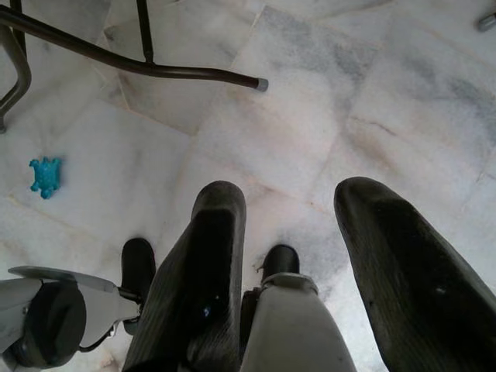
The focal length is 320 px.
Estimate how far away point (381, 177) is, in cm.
62.4
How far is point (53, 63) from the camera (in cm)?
69.4
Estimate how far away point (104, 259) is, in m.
0.645
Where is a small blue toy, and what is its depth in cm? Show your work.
Pixel: (47, 170)
Endpoints: (45, 157), (45, 198)
Span in the image = 198 − 157 = 41 px
Real span ≈ 8.8 cm
Distance = focal length × real span ÷ span in the image = 320 × 8.8 ÷ 41 = 68.7 cm
